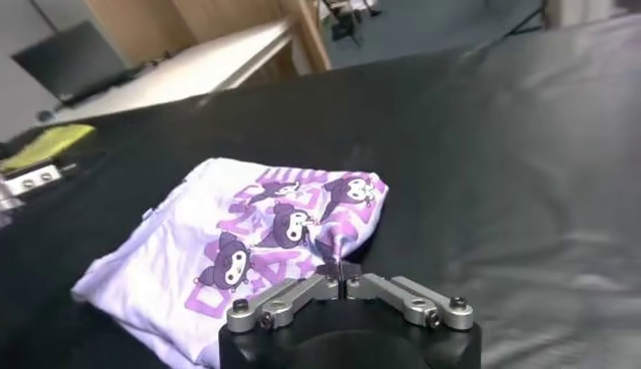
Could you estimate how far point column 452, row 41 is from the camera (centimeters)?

~242.3 centimeters

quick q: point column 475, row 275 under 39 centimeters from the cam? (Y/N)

Y

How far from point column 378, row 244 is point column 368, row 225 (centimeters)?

~2.2 centimeters

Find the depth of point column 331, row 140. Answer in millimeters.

~404 millimeters

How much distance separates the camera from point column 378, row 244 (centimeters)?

~26.1 centimeters

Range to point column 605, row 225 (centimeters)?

~20.4 centimeters

